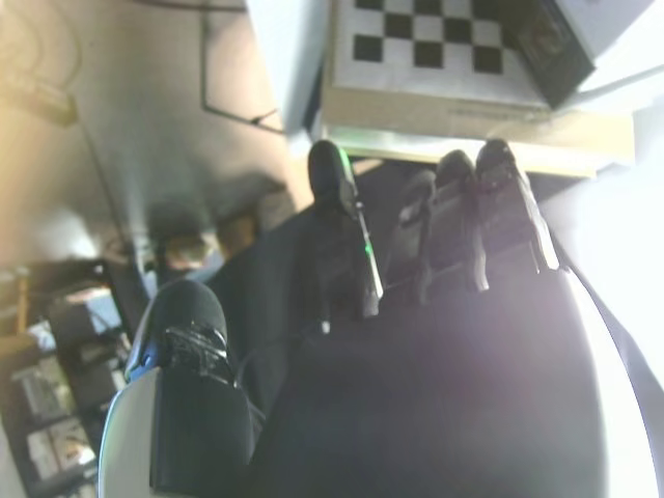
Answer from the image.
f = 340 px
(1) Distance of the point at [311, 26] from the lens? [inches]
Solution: approximately 14.9 inches
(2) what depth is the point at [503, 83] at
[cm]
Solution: approximately 17.0 centimetres
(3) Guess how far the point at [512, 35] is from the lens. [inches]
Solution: approximately 6.6 inches
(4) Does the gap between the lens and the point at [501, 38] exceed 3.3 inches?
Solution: yes
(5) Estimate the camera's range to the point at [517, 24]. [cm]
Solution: approximately 16.1 centimetres
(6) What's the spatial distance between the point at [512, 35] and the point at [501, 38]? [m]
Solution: approximately 0.006 metres
